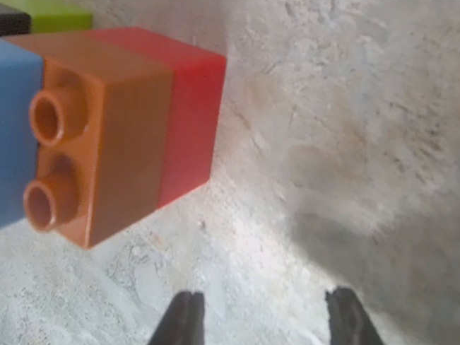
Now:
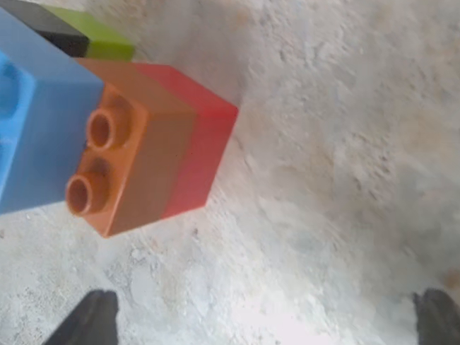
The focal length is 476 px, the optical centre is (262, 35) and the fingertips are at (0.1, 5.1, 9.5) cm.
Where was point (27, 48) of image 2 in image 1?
out of view
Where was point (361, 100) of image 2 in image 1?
[398, 60]
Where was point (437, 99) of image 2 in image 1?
out of view
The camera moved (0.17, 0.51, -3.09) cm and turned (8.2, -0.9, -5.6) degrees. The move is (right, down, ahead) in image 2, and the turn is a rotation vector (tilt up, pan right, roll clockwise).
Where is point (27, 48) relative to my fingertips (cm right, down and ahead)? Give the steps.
Same point in image 1: out of view, so can't triangulate
Depth by eye: about 11.8 cm
Right of the camera = (x - centre x) * depth / focal length = (27 - 262) * 11.8 / 476 = -5.8 cm
Down from the camera = (y - centre y) * depth / focal length = (48 - 35) * 11.8 / 476 = 0.3 cm
From the fingertips = (right, down, depth) - fingertips = (-5.8, 0.3, 11.8) - (0.1, 5.1, 9.5) = (-5.9, -4.8, 2.3) cm
Between the fingers? no
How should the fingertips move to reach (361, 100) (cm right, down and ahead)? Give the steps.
Same point in image 1: (398, 60)
Lens distortion: small, but non-square pixels can throw off triangulation
Depth by eye: about 12.6 cm
Right of the camera = (x - centre x) * depth / focal length = (361 - 262) * 12.6 / 476 = 2.6 cm
Down from the camera = (y - centre y) * depth / focal length = (100 - 35) * 12.6 / 476 = 1.7 cm
From the fingertips = (right, down, depth) - fingertips = (2.6, 1.7, 12.6) - (0.1, 5.1, 9.5) = (2.5, -3.4, 3.1) cm
Between the fingers? no
